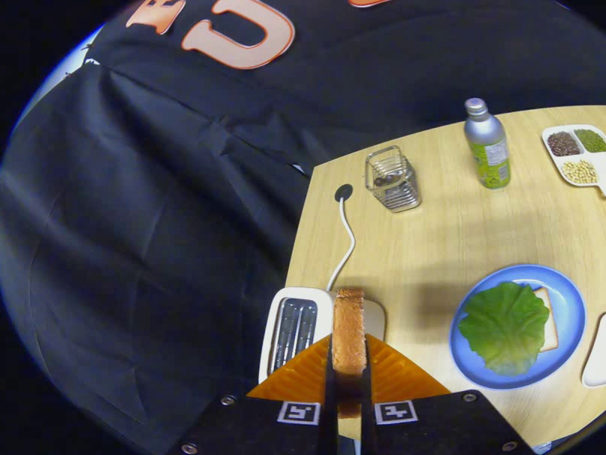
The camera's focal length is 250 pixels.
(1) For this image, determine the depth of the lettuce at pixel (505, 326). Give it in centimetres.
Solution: 21.2
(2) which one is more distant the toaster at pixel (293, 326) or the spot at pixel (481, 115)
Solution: toaster at pixel (293, 326)
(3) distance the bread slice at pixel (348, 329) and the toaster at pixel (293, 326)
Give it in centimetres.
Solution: 24.1
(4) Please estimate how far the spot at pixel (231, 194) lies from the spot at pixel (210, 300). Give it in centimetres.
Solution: 46.0
